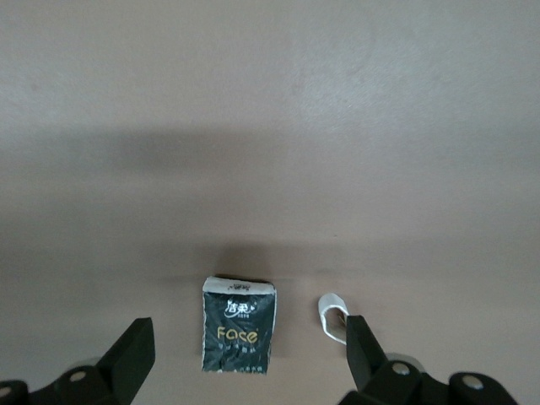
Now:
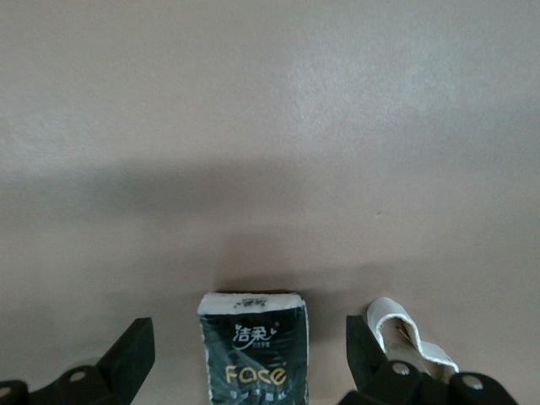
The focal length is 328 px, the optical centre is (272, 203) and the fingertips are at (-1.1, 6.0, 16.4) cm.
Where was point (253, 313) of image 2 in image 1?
[240, 294]
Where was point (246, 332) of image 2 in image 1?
[234, 306]
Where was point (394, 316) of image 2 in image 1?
[335, 307]
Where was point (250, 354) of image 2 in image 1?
[235, 321]
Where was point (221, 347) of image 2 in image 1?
[216, 314]
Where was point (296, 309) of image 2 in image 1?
[269, 295]
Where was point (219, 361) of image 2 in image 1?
[213, 323]
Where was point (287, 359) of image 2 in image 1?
[259, 327]
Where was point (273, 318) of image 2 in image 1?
[253, 299]
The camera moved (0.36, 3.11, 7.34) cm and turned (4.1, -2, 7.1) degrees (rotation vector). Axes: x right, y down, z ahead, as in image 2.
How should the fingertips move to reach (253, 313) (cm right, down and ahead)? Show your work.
In image 1: (240, 294)
Lens distortion: small
Without the rotation = (240, 294) rotated by (-4.1, 2, -7.1) degrees = (264, 322)
Parallax in x = 264 - 253 = 11 px
Pixels from centre = 264 - 272 = -8 px
Depth = (focal length * move right - pixels from centre * move ahead) / parallax = (328 * 0.36 - (-8) * 7.34) / 11 = (118.08 - (-58.72)) / 11 = 176.8 / 11 = 16.1 cm
Right of the camera = (x - centre x) * depth / focal length = (253 - 272) * 16.1 / 328 = -0.9 cm
Down from the camera = (y - centre y) * depth / focal length = (313 - 203) * 16.1 / 328 = 5.4 cm
Offset = (right, down, depth) - fingertips = (-0.9, 5.4, 16.1) - (-1.1, 6.0, 16.4) = (0.2, -0.6, -0.3) cm
Between the fingers? yes
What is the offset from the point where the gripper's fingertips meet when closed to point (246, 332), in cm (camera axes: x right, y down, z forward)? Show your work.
In image 1: (234, 306)
Lens distortion: small
Without the rotation = (234, 306) rotated by (-4.1, 2, -7.1) degrees = (259, 335)
Parallax in x = 259 - 246 = 13 px
Pixels from centre = 259 - 272 = -13 px
Depth = (focal length * move right - pixels from centre * move ahead) / parallax = (328 * 0.36 - (-13) * 7.34) / 13 = (118.08 - (-95.42)) / 13 = 213.5 / 13 = 16.4 cm
Right of the camera = (x - centre x) * depth / focal length = (246 - 272) * 16.4 / 328 = -1.3 cm
Down from the camera = (y - centre y) * depth / focal length = (332 - 203) * 16.4 / 328 = 6.4 cm
Offset = (right, down, depth) - fingertips = (-1.3, 6.4, 16.4) - (-1.1, 6.0, 16.4) = (-0.2, 0.4, 0.0) cm
Between the fingers? yes
